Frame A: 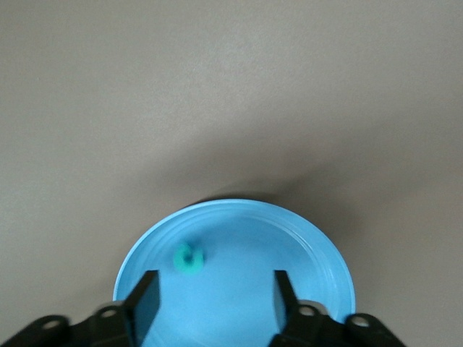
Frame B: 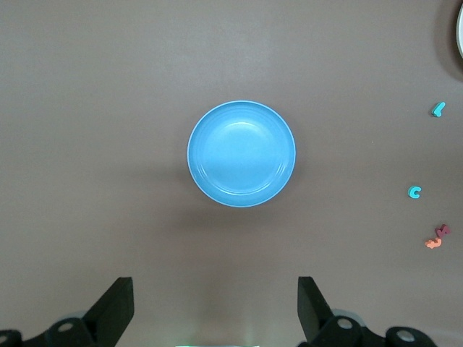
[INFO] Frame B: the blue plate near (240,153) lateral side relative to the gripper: Right
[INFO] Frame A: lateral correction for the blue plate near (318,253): Right
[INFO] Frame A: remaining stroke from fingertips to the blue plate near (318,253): 63 mm
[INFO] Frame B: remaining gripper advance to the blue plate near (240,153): 372 mm
